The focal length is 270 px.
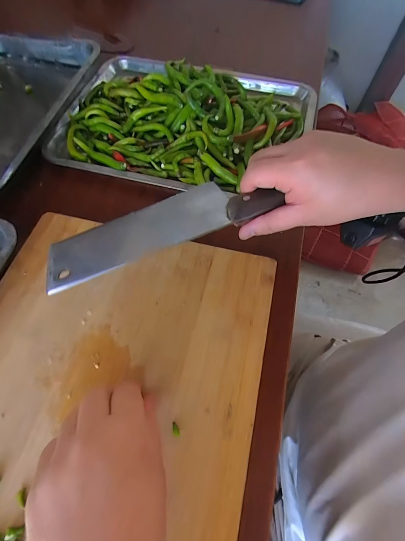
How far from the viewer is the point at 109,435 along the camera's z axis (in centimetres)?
16.7

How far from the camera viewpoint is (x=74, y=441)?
0.166m

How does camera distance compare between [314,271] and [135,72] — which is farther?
[314,271]

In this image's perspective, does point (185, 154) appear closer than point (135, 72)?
Yes

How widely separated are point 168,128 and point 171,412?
380 millimetres

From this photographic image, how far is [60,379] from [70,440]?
0.350ft

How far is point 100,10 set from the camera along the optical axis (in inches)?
27.75

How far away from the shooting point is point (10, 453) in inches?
9.19

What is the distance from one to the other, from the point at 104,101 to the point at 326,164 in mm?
388

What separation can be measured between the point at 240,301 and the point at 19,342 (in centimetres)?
22.9

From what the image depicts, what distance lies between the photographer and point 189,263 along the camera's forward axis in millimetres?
313

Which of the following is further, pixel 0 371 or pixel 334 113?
pixel 334 113

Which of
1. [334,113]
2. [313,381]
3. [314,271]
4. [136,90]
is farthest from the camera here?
[334,113]

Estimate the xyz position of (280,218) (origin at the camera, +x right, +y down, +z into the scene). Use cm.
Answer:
(7.1, -4.7, 25.0)

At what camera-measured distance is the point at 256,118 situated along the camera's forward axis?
1.296 feet

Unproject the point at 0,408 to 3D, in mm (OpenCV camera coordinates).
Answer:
(-183, 124, 248)

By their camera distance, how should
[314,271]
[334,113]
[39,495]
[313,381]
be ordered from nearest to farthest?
[39,495], [313,381], [314,271], [334,113]

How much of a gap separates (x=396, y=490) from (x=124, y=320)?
0.262 meters

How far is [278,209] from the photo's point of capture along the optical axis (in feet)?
0.830

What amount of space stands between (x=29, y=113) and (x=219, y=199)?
0.576m

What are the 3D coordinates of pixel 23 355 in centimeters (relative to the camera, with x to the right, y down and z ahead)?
(-17.5, 8.3, 26.8)

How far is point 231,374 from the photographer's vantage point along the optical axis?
26.1 centimetres

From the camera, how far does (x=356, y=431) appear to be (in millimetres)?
266
